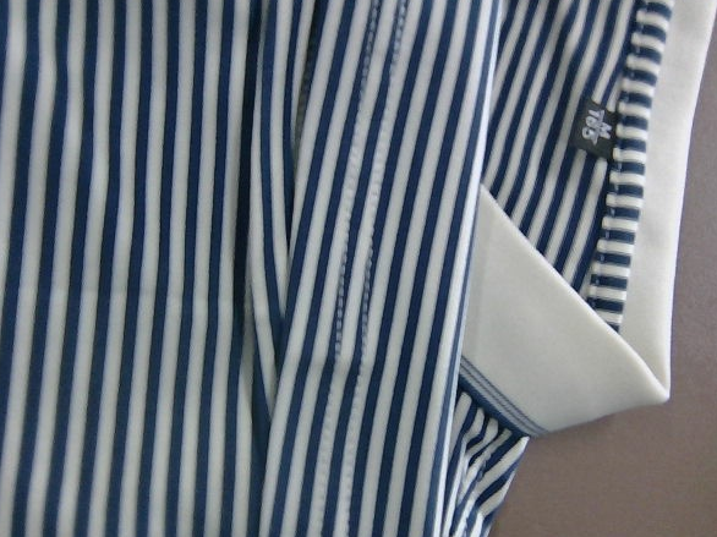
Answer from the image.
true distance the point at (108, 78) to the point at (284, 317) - 7cm.
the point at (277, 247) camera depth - 14cm.
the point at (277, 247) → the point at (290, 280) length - 1cm.
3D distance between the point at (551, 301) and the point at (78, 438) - 12cm.
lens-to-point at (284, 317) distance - 14cm.
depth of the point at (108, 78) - 13cm.
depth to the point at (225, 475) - 13cm.
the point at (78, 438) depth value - 13cm.
